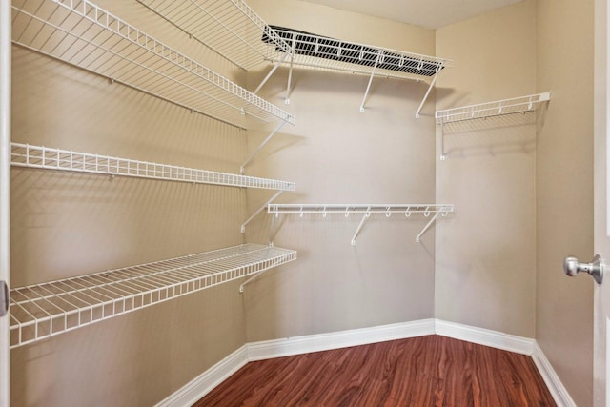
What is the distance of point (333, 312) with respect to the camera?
187 centimetres

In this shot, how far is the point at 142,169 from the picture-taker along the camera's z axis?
3.56 feet

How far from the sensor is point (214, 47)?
4.81 feet

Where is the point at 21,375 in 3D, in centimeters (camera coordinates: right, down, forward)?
(-80, 48, 79)

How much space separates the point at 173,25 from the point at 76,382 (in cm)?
143

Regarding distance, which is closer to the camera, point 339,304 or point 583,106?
point 583,106

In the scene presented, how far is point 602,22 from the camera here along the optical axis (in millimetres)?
663

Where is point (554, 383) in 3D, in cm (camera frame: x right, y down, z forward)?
(127, 92, 143)

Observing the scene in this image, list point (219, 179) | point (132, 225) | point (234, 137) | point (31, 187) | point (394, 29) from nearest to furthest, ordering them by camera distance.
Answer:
point (31, 187) → point (132, 225) → point (219, 179) → point (234, 137) → point (394, 29)

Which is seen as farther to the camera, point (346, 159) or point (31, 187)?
point (346, 159)

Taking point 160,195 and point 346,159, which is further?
point 346,159

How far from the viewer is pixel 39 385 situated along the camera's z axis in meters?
0.83

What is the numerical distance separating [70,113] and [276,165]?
1033 millimetres

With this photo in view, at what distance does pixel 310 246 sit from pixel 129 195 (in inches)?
42.4

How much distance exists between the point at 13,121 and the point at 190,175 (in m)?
0.53

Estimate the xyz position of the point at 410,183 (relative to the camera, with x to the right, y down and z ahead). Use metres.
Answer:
(0.76, -0.14, 2.03)

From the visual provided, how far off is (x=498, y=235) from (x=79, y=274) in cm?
226

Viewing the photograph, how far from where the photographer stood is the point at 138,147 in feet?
3.68

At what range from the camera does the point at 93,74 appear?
0.97 meters

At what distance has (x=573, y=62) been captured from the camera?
1.28 m

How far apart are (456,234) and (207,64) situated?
1932 mm

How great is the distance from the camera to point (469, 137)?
78.1 inches

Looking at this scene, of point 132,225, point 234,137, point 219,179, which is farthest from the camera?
point 234,137
